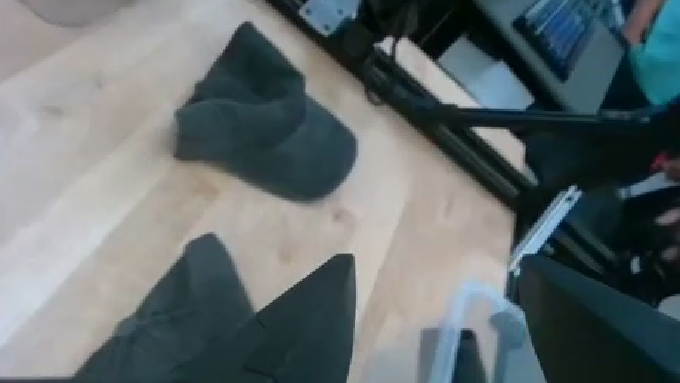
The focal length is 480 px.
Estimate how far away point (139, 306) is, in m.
0.358
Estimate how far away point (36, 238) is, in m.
0.342
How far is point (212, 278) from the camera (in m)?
0.365
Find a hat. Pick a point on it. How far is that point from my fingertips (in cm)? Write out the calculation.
Where the fingertips would meet: pixel (432, 269), depth ≈ 11.0 cm
Hat: pixel (255, 127), depth ≈ 45.2 cm
Forward = object depth - fingertip depth = 45.2 - 11.0 = 34.2 cm
Right of the fingertips ≈ -13.6 cm
Down from the fingertips ≈ -7.3 cm
Total distance = √(forward² + right² + down²) = √(34.2² + (-13.6)² + (-7.3)²) = 37.5 cm
